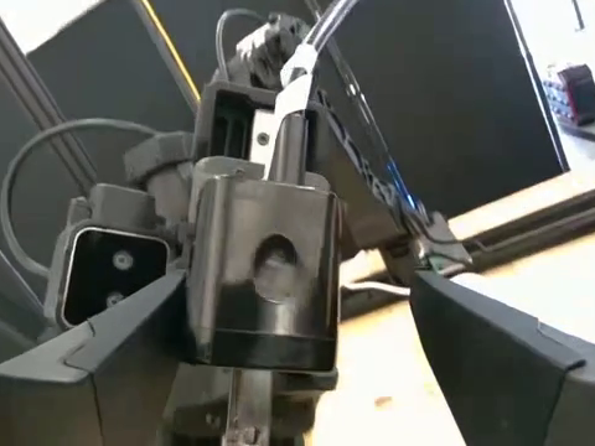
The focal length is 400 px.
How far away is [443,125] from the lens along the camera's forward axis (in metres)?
1.404

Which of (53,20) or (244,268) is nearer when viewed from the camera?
(244,268)

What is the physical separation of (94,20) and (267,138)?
1741mm

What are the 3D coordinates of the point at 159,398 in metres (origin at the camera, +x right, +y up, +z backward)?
(-0.029, -0.037, -0.082)

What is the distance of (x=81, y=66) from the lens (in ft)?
5.227

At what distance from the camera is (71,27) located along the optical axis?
155.4 cm

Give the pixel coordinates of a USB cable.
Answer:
[288,124]

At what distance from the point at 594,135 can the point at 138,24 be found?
251.3 cm

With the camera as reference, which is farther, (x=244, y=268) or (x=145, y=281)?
(x=145, y=281)

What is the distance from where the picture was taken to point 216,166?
169mm

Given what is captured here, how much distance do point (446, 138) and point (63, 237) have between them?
1.416m

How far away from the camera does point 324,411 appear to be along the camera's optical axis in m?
0.477

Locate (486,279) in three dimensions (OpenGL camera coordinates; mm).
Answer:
(252, -75, -554)

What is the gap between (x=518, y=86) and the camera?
134.1cm

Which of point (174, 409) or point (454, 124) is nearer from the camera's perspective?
point (174, 409)

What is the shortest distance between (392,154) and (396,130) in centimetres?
8.2

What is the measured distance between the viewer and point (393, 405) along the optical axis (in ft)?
1.441

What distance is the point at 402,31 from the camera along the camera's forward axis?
132.1 centimetres
